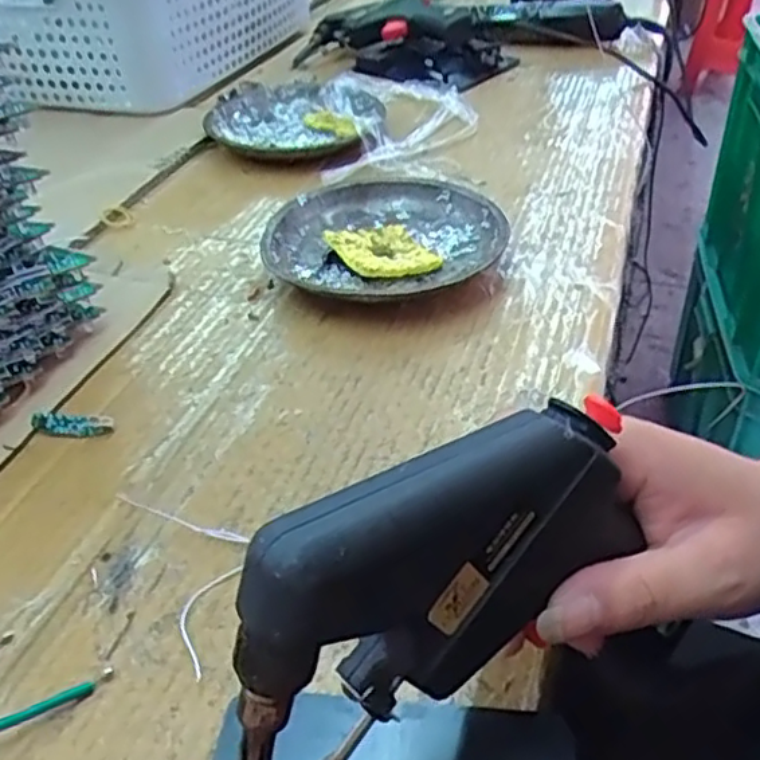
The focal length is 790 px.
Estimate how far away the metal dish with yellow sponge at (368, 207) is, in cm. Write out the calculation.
Edge pixels: (260, 249), (511, 232)
Physical size ≈ 16.1 cm
Size in pixels = √((511 - 260)² + (249 - 232)²) = 252 px
Depth = focal length · physical size / size in pixels = 790 · 16.1 / 252 = 50.5 cm
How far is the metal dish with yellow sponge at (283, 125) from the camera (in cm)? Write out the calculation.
Edge pixels: (203, 120), (384, 120)
Physical size ≈ 16.0 cm
Size in pixels = 384 - 203 = 181 px
Depth = focal length · physical size / size in pixels = 790 · 16.0 / 181 = 69.8 cm
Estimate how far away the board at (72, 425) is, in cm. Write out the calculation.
Edge pixels: (31, 422), (114, 429)
Physical size ≈ 4.1 cm
Size in pixels = √((114 - 31)² + (429 - 422)²) = 83 px
Depth = focal length · physical size / size in pixels = 790 · 4.1 / 83 = 39.0 cm
